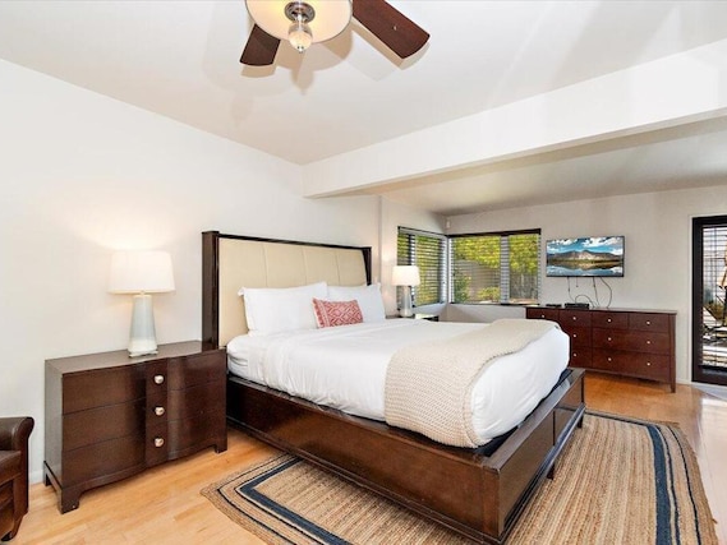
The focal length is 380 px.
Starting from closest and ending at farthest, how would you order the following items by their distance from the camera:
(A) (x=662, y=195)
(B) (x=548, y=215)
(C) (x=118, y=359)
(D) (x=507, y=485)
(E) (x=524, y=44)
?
1. (D) (x=507, y=485)
2. (E) (x=524, y=44)
3. (C) (x=118, y=359)
4. (A) (x=662, y=195)
5. (B) (x=548, y=215)

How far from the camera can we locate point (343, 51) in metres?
2.03

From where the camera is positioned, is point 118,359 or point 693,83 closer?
point 693,83

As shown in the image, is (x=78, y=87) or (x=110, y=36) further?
(x=78, y=87)

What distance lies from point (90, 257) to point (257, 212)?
140cm

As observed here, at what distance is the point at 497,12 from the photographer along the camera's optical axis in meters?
1.70

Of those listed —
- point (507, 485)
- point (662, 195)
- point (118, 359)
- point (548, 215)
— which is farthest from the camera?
point (548, 215)

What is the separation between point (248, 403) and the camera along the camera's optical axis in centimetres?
274

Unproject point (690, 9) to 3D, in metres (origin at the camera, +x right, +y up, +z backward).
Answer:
(1.43, 1.15, -1.63)

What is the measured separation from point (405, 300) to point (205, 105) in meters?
3.14

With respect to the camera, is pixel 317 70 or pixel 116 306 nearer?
pixel 317 70

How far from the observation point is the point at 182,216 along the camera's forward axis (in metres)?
3.04

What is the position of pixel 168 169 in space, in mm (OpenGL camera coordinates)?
(-1498, 794, -2945)

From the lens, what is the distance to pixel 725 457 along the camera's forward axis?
100 inches

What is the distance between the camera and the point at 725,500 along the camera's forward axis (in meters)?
2.06

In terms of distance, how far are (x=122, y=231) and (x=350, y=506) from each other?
91.9 inches

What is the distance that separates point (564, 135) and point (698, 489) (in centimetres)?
222

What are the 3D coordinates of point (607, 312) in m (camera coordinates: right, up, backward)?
(2.92, -0.47, -4.49)

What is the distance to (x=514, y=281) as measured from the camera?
19.2 feet

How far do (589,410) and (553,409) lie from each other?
1.71 metres

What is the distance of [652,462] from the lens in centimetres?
247

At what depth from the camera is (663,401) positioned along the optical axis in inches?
148

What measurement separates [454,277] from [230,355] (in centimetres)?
444
